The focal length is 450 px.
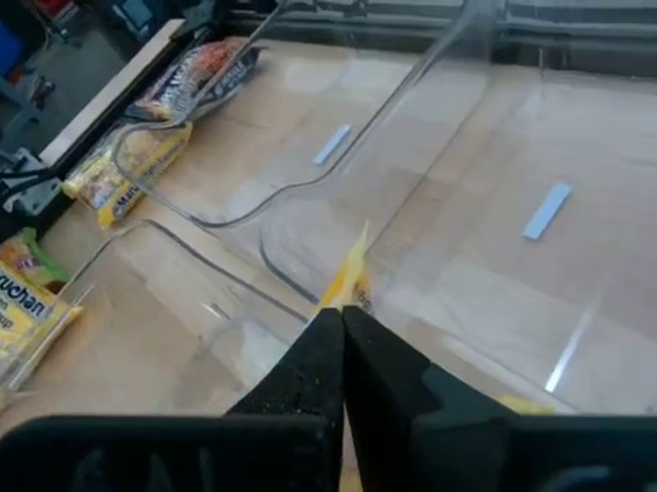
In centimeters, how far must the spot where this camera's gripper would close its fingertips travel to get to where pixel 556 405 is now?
15.9

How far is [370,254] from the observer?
30.1 centimetres

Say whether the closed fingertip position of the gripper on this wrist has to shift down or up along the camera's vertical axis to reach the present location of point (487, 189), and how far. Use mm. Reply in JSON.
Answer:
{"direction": "up", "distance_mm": 55}

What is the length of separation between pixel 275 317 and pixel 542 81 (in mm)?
248

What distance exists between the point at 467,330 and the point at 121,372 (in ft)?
0.84

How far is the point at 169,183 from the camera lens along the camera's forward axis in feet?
1.44

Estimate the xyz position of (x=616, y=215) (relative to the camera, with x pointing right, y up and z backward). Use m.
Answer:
(0.156, 0.017, -0.253)

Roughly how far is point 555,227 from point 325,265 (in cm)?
14.2

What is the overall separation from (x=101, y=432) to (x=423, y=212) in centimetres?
28.3

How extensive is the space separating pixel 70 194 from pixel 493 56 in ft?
1.44

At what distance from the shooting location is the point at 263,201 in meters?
0.37

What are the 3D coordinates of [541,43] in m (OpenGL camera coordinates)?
(0.148, 0.142, -0.321)

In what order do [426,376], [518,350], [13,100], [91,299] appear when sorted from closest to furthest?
[426,376]
[518,350]
[91,299]
[13,100]

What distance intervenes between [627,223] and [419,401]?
0.785ft

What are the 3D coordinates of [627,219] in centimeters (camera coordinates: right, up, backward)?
(16.0, 1.4, -25.0)

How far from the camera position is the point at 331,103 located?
0.40 m

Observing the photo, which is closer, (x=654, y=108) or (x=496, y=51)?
(x=654, y=108)

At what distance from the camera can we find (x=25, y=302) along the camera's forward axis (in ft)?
1.20

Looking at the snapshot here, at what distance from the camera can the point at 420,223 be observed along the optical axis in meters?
0.30

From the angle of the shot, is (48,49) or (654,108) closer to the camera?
(654,108)

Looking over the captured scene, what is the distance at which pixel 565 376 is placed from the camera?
22.0cm

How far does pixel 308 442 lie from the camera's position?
0.113ft

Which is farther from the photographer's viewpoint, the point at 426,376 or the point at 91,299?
the point at 91,299

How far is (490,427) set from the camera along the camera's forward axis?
1.58 inches

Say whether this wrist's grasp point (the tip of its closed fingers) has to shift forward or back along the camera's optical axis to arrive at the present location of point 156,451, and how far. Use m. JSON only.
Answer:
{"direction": "back", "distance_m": 0.076}

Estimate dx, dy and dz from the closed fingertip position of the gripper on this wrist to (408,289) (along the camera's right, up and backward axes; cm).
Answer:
(4.7, -0.8, -16.7)

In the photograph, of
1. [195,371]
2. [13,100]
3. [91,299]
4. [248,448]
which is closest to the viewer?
[248,448]
